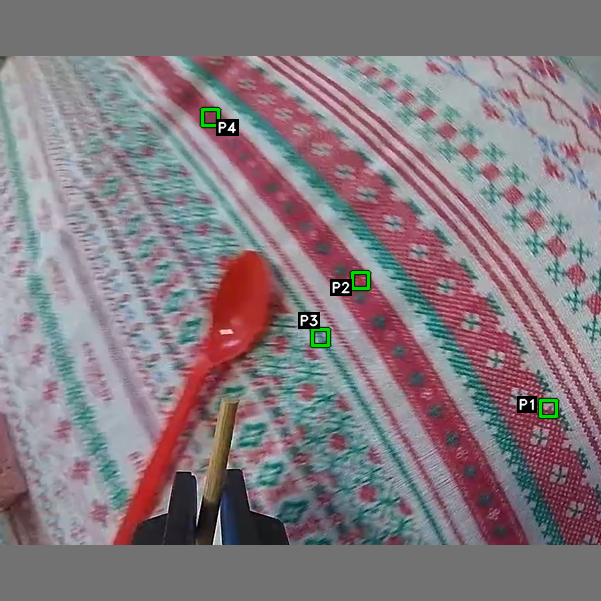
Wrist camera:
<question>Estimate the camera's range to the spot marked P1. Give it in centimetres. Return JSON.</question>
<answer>{"value_cm": 11.9}</answer>
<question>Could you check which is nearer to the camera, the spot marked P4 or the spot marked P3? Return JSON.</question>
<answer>{"value": "spot marked P3"}</answer>
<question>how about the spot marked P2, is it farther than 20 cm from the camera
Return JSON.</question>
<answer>{"value": false}</answer>
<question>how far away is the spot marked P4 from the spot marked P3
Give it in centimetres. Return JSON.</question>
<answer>{"value_cm": 12.6}</answer>
